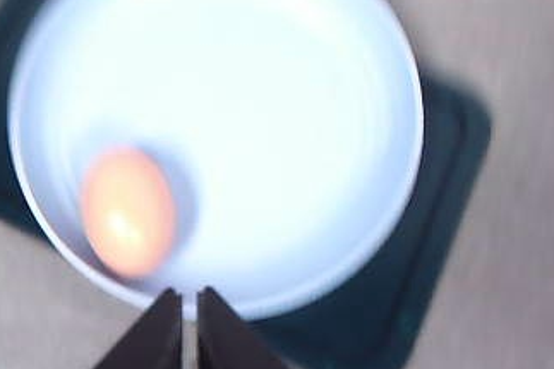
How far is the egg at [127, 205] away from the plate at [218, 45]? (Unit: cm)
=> Between the egg at [127, 205] and the plate at [218, 45], the distance is 10.9 cm.
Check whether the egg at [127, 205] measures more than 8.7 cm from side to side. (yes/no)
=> No
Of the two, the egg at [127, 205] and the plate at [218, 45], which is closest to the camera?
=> Between the plate at [218, 45] and the egg at [127, 205], the nearer to the camera turns out to be the egg.
